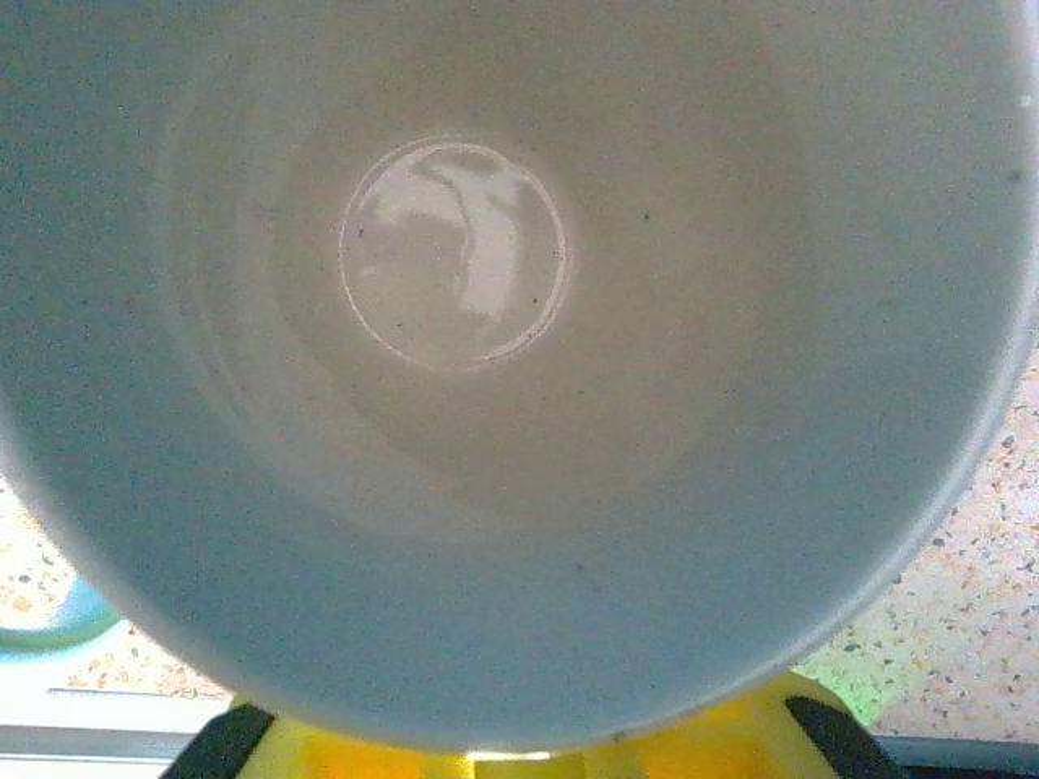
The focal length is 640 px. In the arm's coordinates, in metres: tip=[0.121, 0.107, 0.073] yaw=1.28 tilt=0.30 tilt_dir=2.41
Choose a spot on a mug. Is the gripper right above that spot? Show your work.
Mug: pixel (495, 372)
Spot straight below the gripper: (494, 487)
Offset right in the image ≈ 0.000 m
Offset up in the image ≈ 0.031 m
Image right, in the arm's axes = (cos(yaw), sin(yaw)) = (cos(1.28), sin(1.28)) = (0.287, 0.958)
Image up, in the arm's axes = (-sin(yaw), cos(yaw)) = (-0.958, 0.287)
Move = offset right × image right + offset up × image up = 0.000 × (0.287, 0.958) + 0.031 × (-0.958, 0.287) = (-0.030, 0.009) m
Goal = tip + move = (0.121, 0.107) + (-0.030, 0.009) = (0.091, 0.116) m
Distance to move = √((-0.030)² + 0.009²) = 0.031 m
Lined up (within 0.02 m)? 0.031 ≥ 0.02, so no
